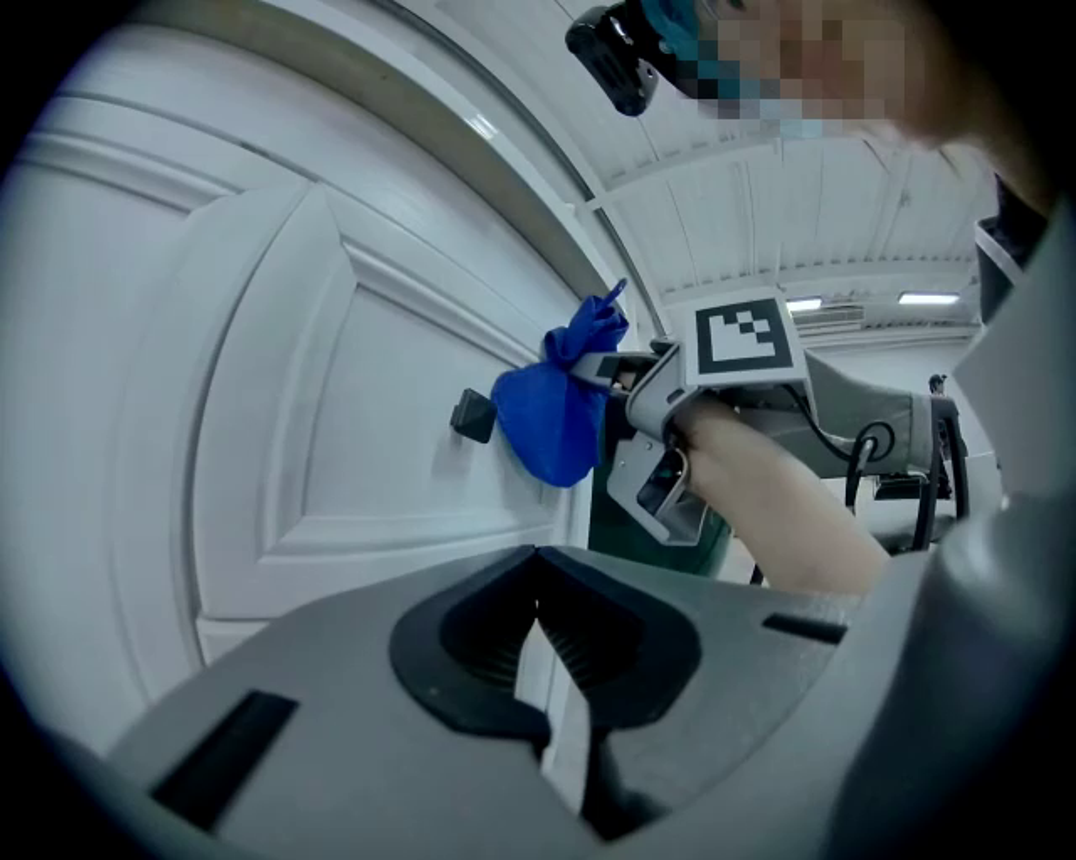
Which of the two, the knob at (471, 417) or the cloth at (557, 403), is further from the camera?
cloth

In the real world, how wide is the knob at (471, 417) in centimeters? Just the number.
3

